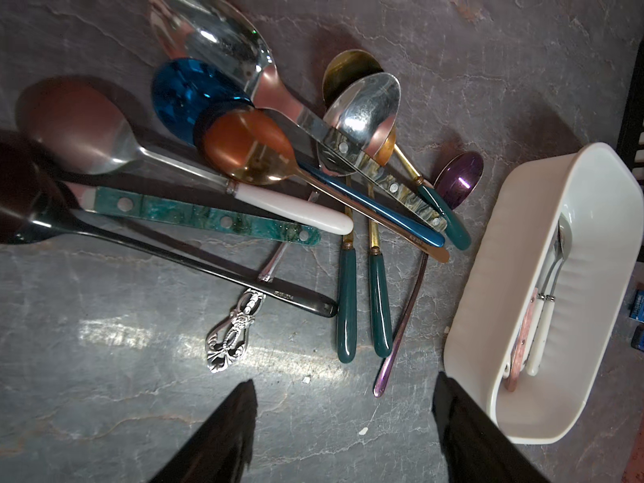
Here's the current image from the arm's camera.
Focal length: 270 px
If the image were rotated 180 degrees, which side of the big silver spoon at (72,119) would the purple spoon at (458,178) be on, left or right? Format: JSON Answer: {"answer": "left"}
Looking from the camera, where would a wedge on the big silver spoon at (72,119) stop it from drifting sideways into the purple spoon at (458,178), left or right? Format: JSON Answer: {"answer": "right"}
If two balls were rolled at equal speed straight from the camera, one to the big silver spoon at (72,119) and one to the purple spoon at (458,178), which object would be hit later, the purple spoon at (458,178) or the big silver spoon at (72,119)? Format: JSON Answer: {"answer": "the purple spoon"}
